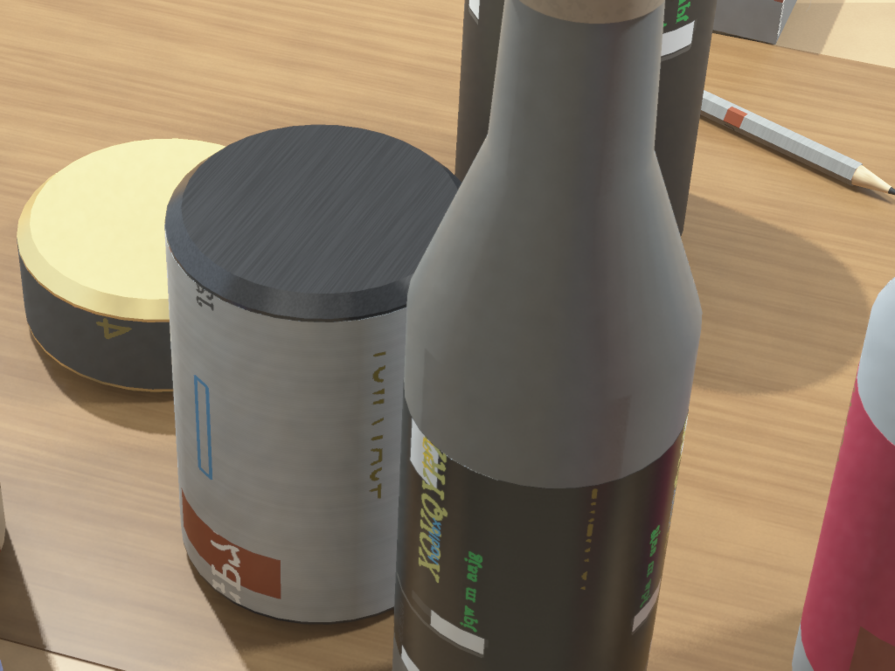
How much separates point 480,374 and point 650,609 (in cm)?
8.9

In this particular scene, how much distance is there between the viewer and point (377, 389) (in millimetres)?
488

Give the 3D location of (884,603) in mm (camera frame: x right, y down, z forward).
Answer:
(100, 62, 483)

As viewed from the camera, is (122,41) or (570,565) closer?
(570,565)

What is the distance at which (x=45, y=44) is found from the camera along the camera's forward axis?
741 millimetres

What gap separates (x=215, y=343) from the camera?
0.486 m

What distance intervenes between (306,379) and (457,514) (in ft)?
0.215

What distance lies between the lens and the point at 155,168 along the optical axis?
0.630 m

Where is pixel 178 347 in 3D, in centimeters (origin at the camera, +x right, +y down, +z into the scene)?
(-6.4, 0.3, 50.3)

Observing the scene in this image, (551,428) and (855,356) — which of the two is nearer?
(551,428)

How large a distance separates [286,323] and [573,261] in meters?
0.098

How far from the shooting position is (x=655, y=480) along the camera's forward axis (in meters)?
0.432

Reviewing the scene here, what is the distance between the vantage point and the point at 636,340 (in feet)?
1.327

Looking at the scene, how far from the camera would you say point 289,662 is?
0.532 meters

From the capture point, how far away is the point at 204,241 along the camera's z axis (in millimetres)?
483

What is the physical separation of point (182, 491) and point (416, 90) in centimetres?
23.4

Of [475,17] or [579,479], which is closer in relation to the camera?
[579,479]
